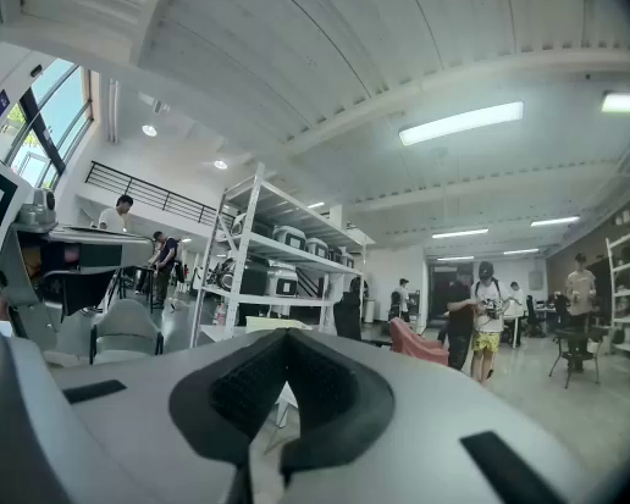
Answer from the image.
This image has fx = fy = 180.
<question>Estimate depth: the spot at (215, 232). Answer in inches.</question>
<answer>58.7 inches.</answer>
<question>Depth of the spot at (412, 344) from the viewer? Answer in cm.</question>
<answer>180.8 centimetres.</answer>
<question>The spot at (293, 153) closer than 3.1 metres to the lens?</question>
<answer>Yep.</answer>
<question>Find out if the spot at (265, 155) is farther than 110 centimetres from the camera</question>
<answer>Yep.</answer>
